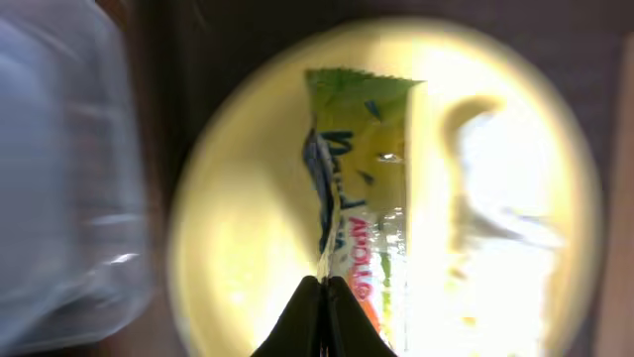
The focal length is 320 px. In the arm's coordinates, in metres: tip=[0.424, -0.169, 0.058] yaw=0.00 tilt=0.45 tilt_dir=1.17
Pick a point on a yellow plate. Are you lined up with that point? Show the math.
Yellow plate: pixel (238, 248)
Spot straight below the gripper: (295, 249)
Gap right in the image ≈ -0.025 m
Gap up in the image ≈ 0.001 m
Image right, in the arm's axes = (cos(yaw), sin(yaw)) = (cos(0.00), sin(0.00)) = (1.000, 0.000)
Image up, in the arm's axes = (-sin(yaw), cos(yaw)) = (0.000, 1.000)
Move = gap right · image right + gap up · image up = -0.025 · (1.000, 0.000) + 0.001 · (0.000, 1.000) = (-0.025, 0.001) m
Target = tip + move = (0.424, -0.169) + (-0.025, 0.001) = (0.399, -0.168) m
Distance to move = √((-0.025)² + 0.001²) = 0.025 m
Lined up (within 0.02 m)? 0.025 ≥ 0.02, so no
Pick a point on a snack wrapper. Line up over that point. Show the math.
Snack wrapper: pixel (362, 198)
Spot straight below the gripper: (295, 249)
Gap right in the image ≈ 0.029 m
Gap up in the image ≈ 0.024 m
Image right, in the arm's axes = (cos(yaw), sin(yaw)) = (cos(0.00), sin(0.00)) = (1.000, 0.000)
Image up, in the arm's axes = (-sin(yaw), cos(yaw)) = (0.000, 1.000)
Move = gap right · image right + gap up · image up = 0.029 · (1.000, 0.000) + 0.024 · (0.000, 1.000) = (0.029, 0.024) m
Target = tip + move = (0.424, -0.169) + (0.029, 0.024) = (0.453, -0.145) m
Distance to move = √(0.029² + 0.024²) = 0.038 m
Lined up before moving (within 0.02 m)? 0.038 ≥ 0.02, so no
